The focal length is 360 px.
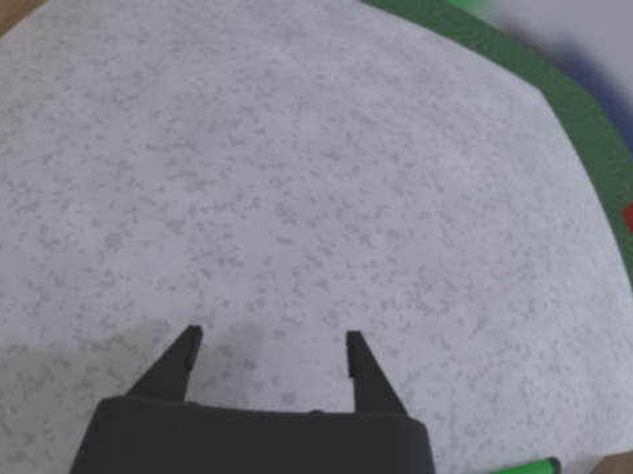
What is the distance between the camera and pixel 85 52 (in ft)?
0.731

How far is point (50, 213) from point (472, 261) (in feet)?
0.868

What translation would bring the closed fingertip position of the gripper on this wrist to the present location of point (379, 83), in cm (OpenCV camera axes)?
(7.8, -18.4, 17.4)

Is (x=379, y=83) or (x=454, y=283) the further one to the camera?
(x=379, y=83)

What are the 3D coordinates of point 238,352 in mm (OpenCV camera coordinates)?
(-36, 53, 154)

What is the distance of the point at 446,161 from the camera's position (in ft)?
0.925

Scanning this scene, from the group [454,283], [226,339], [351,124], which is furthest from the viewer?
[351,124]

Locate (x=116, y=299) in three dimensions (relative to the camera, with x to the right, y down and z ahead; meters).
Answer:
(-0.093, 0.029, 0.147)

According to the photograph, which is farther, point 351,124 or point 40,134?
point 351,124

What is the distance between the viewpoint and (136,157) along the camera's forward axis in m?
0.189

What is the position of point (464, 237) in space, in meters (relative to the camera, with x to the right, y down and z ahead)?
(0.107, 0.000, 0.241)

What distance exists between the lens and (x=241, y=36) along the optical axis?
29.0cm

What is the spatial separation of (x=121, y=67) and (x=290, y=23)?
19.0cm

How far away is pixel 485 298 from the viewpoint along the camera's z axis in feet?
0.719

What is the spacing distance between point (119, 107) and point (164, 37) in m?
0.103

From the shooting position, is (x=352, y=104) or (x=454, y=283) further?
(x=352, y=104)

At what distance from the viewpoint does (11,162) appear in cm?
15.7

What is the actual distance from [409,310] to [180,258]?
0.418ft

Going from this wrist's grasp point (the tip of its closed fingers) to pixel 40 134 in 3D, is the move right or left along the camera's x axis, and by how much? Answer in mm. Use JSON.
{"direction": "left", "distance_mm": 159}

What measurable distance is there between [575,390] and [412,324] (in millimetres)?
162

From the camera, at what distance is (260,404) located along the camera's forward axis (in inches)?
5.71

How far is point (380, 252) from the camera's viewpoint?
210 millimetres

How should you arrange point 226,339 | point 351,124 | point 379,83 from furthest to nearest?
point 379,83
point 351,124
point 226,339

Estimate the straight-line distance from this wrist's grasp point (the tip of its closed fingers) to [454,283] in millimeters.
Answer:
131

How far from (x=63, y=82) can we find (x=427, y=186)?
286mm

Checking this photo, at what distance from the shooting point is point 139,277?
156 mm
